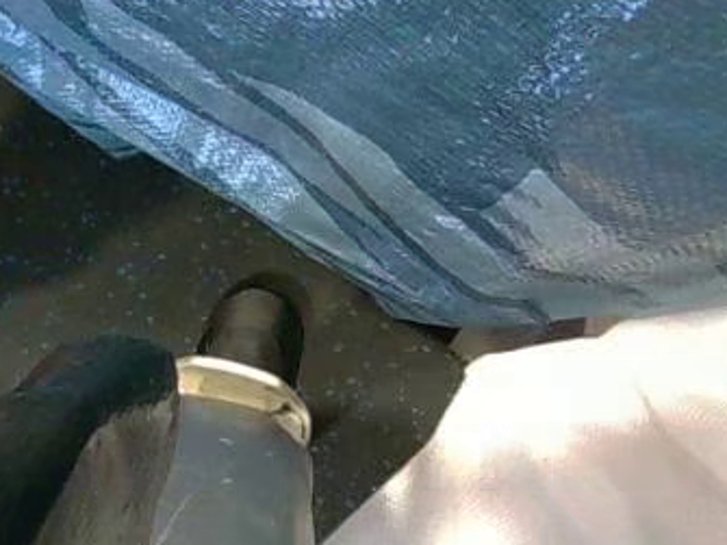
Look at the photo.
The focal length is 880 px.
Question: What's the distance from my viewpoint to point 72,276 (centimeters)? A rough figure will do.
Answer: Maybe 61 centimeters.

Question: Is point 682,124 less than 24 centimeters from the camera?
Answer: Yes

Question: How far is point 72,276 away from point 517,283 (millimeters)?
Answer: My estimate is 423 millimeters.

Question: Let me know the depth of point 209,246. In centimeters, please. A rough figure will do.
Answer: It's 61 centimeters away.

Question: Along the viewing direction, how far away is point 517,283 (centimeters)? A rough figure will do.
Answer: Roughly 27 centimeters.

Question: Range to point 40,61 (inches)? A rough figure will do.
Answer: Around 13 inches.

